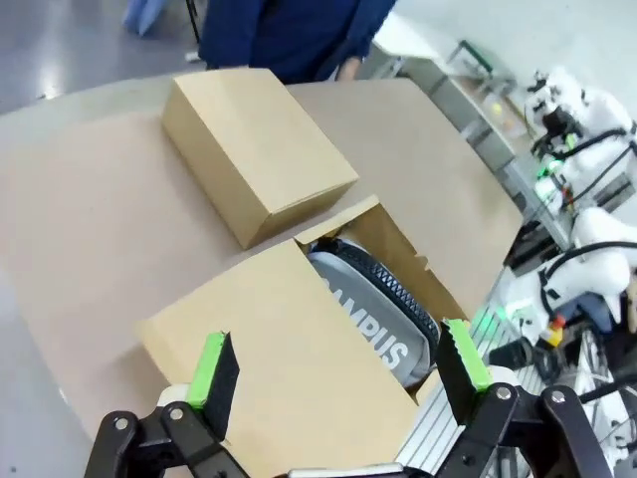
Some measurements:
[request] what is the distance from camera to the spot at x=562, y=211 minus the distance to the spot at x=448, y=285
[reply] From the viewpoint, the spot at x=562, y=211 is farther than the spot at x=448, y=285 by approximately 47.9 inches.
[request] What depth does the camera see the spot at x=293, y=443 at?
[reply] The estimated depth of the spot at x=293, y=443 from the camera is 10.3 inches.
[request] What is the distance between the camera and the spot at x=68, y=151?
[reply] Along the camera's viewing axis, the spot at x=68, y=151 is 14.9 inches out.
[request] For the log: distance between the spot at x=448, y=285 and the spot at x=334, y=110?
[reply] The estimated distance from the spot at x=334, y=110 to the spot at x=448, y=285 is 17.1 inches.
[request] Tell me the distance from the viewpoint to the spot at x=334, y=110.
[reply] From the viewpoint of this photo, the spot at x=334, y=110 is 29.3 inches away.
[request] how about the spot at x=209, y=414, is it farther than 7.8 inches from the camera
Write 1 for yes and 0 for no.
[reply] 0
